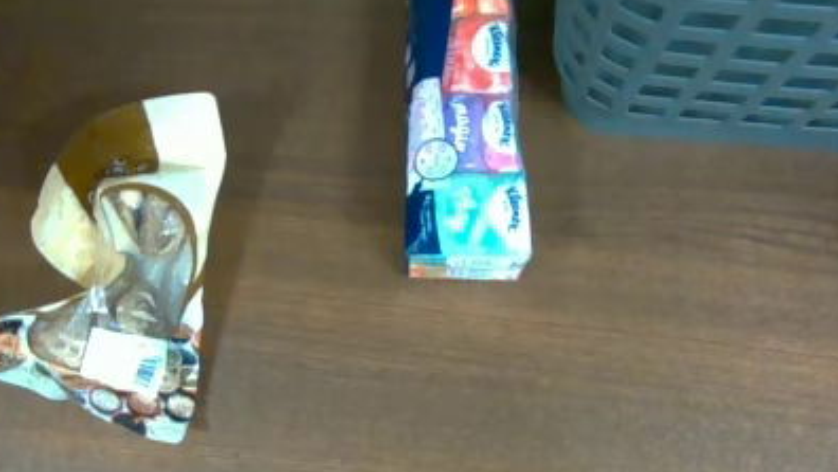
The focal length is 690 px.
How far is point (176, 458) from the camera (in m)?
0.439
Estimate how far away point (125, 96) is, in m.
0.506
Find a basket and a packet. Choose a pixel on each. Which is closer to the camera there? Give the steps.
Basket: at (828, 47), depth ≈ 33.4 cm
Packet: at (98, 350), depth ≈ 41.6 cm
Depths: 33.4 < 41.6
Closer to the camera: basket
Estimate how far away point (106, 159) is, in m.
0.435
